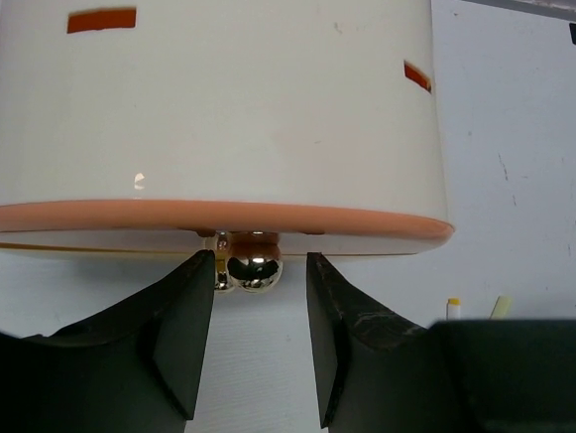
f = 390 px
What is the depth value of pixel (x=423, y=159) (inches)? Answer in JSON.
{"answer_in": 5.8}
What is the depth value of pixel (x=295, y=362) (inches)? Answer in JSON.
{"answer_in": 14.5}
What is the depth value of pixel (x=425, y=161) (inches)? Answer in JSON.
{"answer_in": 5.8}
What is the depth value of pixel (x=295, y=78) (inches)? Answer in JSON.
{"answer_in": 5.0}
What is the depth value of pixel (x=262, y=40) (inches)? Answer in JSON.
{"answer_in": 4.9}
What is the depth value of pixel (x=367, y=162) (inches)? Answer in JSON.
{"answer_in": 5.2}
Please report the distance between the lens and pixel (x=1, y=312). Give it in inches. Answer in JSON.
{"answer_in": 11.6}
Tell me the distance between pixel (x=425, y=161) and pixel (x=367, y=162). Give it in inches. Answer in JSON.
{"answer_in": 1.2}
